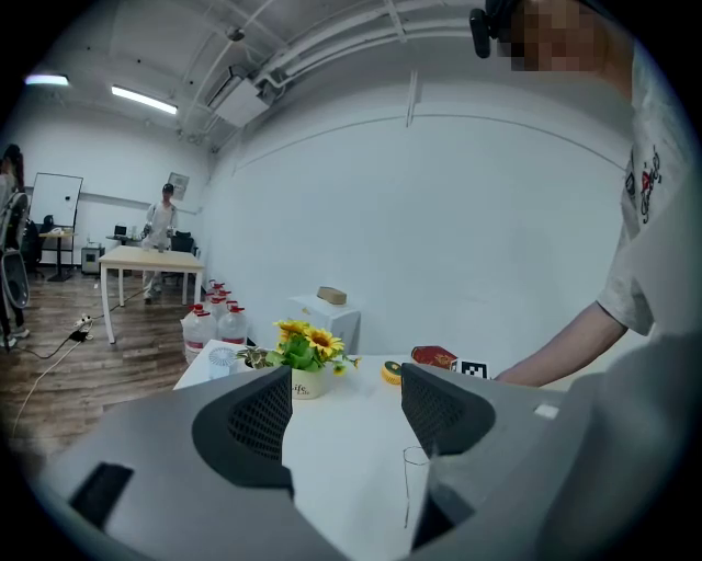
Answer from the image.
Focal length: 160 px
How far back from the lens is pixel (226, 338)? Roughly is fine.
120 cm
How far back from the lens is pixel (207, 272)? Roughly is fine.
236 cm
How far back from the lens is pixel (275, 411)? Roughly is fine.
6 cm
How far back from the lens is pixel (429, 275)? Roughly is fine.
79 cm
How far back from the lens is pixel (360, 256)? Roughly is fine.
98 cm
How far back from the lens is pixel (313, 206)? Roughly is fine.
118 cm
